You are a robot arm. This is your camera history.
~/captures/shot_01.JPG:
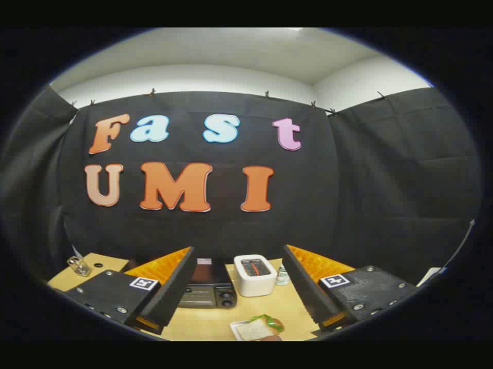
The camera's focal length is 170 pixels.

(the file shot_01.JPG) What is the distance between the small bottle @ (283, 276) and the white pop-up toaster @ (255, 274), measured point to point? approx. 0.129 meters
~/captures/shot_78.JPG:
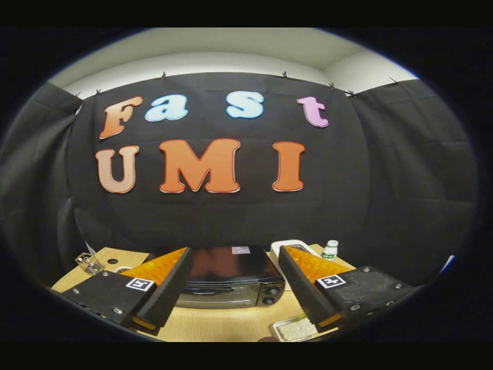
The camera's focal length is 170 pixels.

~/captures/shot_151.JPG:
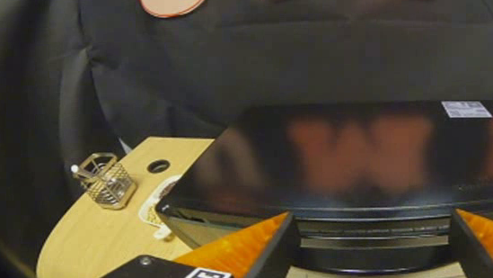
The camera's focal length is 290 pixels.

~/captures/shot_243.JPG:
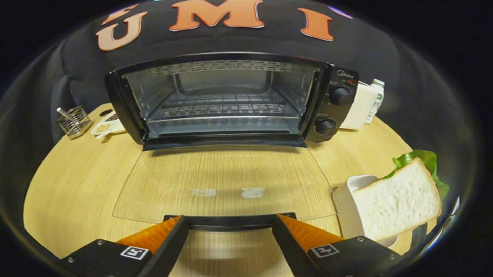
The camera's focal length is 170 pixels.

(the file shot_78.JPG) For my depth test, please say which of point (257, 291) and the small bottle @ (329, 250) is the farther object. the small bottle @ (329, 250)
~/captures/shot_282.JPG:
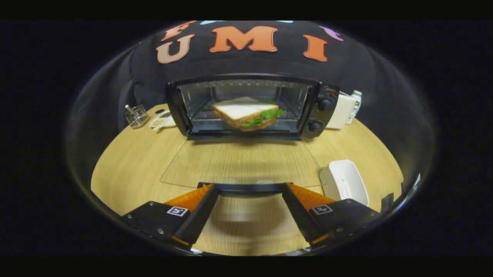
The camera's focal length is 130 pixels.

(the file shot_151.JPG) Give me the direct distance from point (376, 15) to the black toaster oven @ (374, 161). approx. 0.427 meters
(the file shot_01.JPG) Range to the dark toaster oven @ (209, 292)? approx. 0.365 meters
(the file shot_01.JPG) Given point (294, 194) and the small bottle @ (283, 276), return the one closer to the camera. the small bottle @ (283, 276)
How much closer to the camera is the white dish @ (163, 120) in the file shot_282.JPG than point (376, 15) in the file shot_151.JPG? 0.068 meters
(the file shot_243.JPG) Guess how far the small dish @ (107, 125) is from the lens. approx. 0.366 meters
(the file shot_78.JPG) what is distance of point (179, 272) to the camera approx. 0.100 meters
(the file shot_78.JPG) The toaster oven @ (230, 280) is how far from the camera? approx. 0.317 meters
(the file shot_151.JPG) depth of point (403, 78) approx. 0.537 meters
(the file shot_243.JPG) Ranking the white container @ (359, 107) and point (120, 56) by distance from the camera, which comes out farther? point (120, 56)
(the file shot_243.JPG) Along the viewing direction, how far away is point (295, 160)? approx. 0.284 meters
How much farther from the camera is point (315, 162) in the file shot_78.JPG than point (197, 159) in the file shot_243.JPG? 0.527 meters
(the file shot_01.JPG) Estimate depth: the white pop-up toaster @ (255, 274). approx. 0.499 meters
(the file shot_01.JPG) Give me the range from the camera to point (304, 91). approx. 1.703 meters
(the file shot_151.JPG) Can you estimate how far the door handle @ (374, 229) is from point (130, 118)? approx. 0.932 meters
